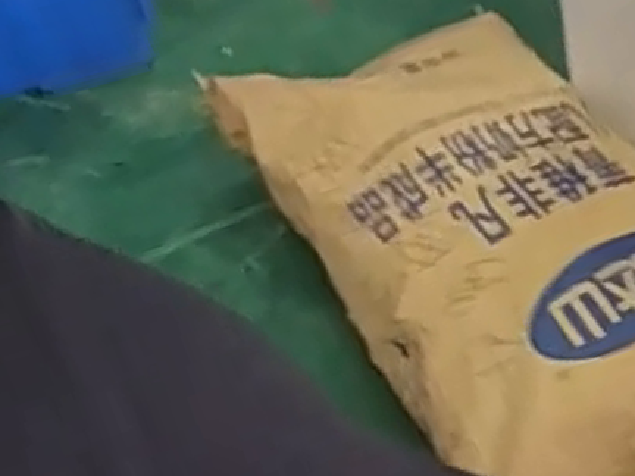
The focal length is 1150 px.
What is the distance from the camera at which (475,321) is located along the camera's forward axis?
1249mm

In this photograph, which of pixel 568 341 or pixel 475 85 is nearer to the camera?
pixel 568 341

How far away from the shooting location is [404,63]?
5.284 feet

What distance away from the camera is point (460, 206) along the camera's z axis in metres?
1.350

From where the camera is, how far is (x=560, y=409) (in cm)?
116.9

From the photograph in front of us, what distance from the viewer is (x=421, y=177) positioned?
1.395 m

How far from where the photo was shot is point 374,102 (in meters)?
1.517

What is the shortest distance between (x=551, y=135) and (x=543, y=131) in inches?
0.49

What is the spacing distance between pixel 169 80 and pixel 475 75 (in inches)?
23.91

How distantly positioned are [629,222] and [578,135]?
7.07 inches

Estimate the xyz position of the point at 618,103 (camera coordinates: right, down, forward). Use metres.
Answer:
(0.406, -0.184, 1.523)

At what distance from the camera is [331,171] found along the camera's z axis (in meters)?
1.452

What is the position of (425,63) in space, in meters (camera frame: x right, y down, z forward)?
(0.150, -0.241, 1.594)

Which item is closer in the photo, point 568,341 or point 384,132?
point 568,341

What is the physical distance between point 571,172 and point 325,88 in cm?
39.2

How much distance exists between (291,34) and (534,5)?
17.39 inches

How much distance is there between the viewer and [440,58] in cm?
160.2

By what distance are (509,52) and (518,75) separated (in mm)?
91

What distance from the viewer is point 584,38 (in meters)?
1.487

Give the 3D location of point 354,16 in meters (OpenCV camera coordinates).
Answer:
(0.070, -0.398, 2.097)

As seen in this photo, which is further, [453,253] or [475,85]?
[475,85]
